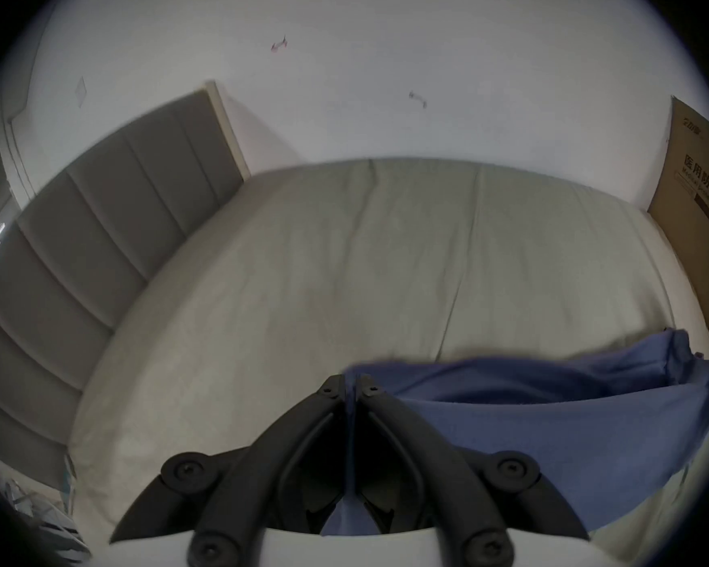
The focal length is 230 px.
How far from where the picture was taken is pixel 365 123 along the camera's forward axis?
517 mm

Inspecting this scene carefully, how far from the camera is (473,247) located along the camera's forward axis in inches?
11.83

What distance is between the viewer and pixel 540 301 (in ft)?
0.74

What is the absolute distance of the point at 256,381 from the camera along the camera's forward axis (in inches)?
8.67

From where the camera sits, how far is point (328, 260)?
0.33m

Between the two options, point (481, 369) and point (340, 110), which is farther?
point (340, 110)

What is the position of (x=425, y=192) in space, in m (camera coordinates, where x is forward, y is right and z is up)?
(0.415, 0.140, 0.179)

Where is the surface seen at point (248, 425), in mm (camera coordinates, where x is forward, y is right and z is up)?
(187, -106, -144)

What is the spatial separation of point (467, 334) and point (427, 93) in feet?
1.82

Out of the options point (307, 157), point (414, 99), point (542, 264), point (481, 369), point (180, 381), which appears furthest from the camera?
point (307, 157)

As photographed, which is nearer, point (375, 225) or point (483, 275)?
point (483, 275)

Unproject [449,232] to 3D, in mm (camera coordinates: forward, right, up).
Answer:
(327, 145, 77)

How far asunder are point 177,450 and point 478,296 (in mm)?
402

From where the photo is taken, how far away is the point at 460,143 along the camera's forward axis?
48.9 centimetres

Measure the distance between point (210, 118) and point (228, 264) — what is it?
1.690 ft

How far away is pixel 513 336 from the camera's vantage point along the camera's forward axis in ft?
0.68

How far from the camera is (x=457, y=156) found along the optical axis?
51.7 centimetres

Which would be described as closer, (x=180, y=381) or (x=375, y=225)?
(x=180, y=381)

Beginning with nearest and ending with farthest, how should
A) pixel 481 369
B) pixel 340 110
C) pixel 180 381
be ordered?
1. pixel 481 369
2. pixel 180 381
3. pixel 340 110

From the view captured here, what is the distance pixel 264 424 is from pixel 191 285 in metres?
0.30

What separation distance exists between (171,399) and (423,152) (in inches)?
28.96

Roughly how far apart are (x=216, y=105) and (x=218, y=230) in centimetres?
44.6

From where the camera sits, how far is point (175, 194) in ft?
1.44
